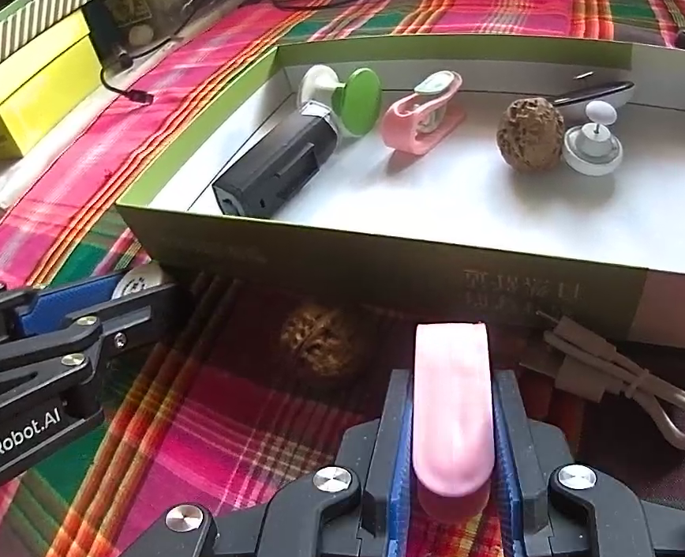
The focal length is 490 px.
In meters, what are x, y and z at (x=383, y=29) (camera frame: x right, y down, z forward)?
(0.024, -0.187, 0.333)

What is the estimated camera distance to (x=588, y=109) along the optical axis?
0.159m

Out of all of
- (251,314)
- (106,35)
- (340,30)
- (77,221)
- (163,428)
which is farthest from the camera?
(106,35)

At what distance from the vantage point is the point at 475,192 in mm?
190

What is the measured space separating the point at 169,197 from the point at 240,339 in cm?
8.7

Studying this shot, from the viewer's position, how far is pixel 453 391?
0.343 ft

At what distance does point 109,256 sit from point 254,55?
0.715 feet

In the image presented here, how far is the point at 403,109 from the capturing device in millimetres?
214

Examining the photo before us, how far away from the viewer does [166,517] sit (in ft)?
0.236

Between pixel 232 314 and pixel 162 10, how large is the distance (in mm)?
512

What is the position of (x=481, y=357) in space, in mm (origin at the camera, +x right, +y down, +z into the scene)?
(32, 19, 109)

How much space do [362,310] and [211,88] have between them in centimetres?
27.1

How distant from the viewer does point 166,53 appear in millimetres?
480

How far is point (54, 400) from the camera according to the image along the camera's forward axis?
102 mm

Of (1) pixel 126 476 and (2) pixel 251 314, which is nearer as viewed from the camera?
(1) pixel 126 476

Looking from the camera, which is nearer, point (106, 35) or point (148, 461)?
point (148, 461)

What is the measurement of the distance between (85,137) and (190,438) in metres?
0.332

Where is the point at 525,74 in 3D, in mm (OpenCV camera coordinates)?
(89, -104, 218)

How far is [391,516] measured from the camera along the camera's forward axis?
0.074 metres

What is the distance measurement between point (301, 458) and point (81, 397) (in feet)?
0.221

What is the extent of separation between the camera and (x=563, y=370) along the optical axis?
0.411ft

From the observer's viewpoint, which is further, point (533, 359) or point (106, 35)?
point (106, 35)

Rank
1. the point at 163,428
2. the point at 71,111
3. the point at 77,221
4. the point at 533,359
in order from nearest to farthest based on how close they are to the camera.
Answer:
the point at 533,359 → the point at 163,428 → the point at 77,221 → the point at 71,111
